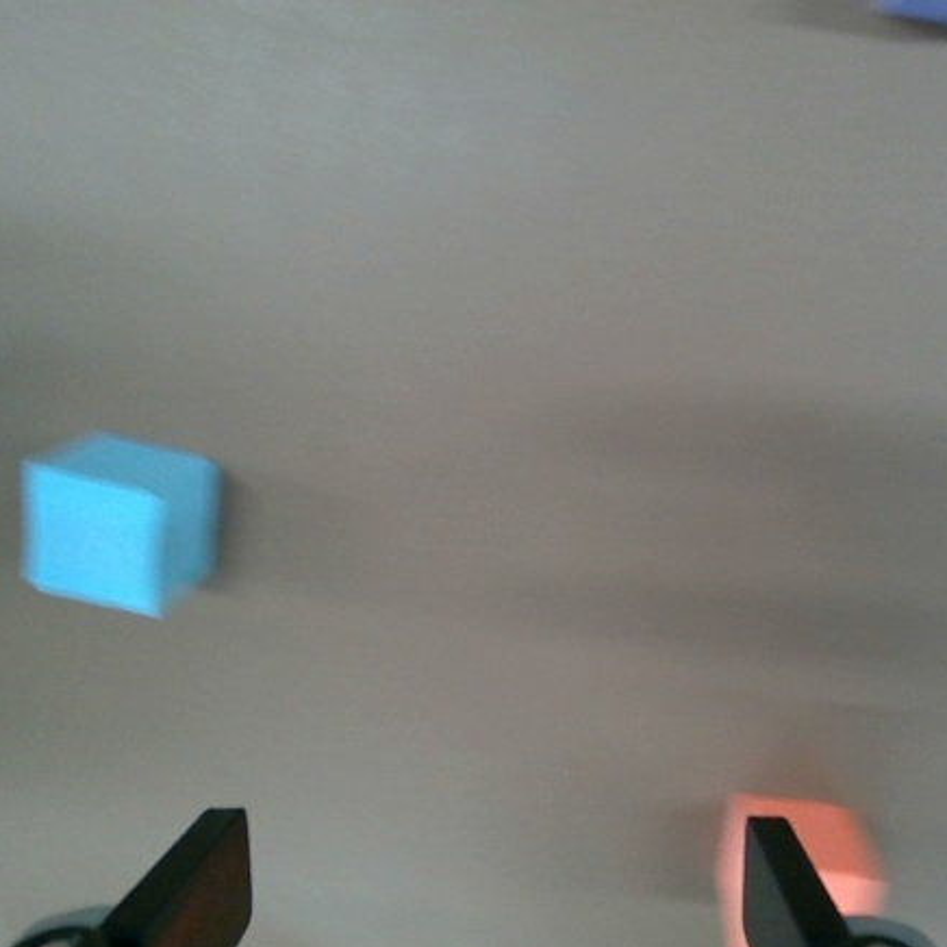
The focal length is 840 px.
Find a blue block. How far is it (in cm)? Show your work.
Position in the image: (122, 511)
Endpoints: (24, 504), (216, 542)
Size in pixels = √((216 - 24)² + (542 - 504)²) = 196 px
Physical size ≈ 8.9 cm
Depth = focal length · physical size / size in pixels = 840 · 8.9 / 196 = 38.1 cm
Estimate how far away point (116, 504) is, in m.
0.373
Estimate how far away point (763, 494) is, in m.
0.418
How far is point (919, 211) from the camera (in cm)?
37.1
